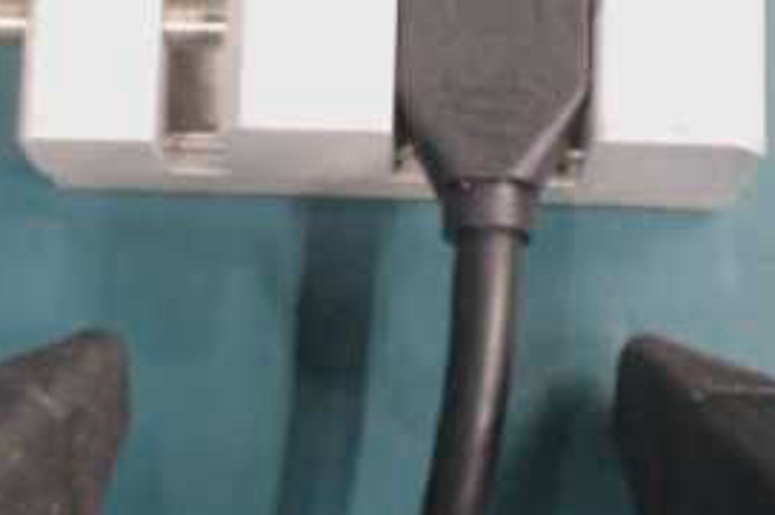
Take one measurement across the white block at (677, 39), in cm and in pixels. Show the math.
Actual size: about 1.4 cm
Opposite edges: (597, 35), (765, 45)
Apparent size = sqrt((765 - 597)^2 + (45 - 35)^2) = 168 px
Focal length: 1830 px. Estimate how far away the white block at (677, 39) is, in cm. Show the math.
Distance = focal length * actual size / apparent size = 1830 * 1.4 / 168 = 15.2 cm
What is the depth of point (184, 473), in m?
0.162
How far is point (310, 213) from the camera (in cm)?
16.8
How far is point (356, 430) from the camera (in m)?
0.163
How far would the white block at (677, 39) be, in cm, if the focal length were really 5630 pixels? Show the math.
Distance = focal length * actual size / apparent size = 5630 * 1.4 / 168 = 46.9 cm
